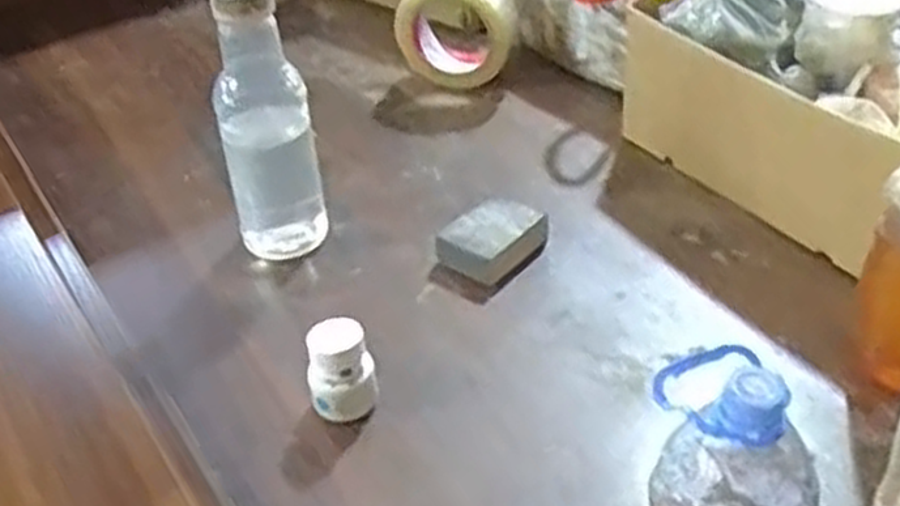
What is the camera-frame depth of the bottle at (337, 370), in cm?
62.8
